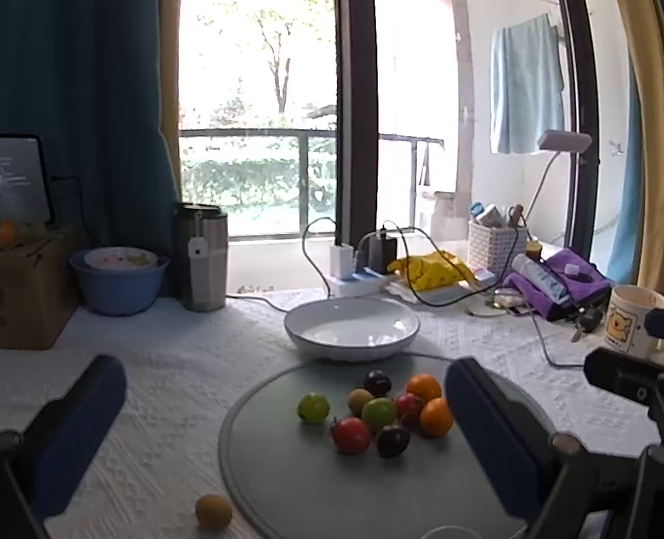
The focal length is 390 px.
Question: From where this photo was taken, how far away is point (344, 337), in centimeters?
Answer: 50.5 centimeters

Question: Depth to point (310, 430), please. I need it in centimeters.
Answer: 32.6 centimeters

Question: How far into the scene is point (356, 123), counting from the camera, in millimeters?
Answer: 723 millimeters

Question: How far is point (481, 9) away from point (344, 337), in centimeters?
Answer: 246.2 centimeters

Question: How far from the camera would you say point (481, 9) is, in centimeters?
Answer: 193.4 centimeters

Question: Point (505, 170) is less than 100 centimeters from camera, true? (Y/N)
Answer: N

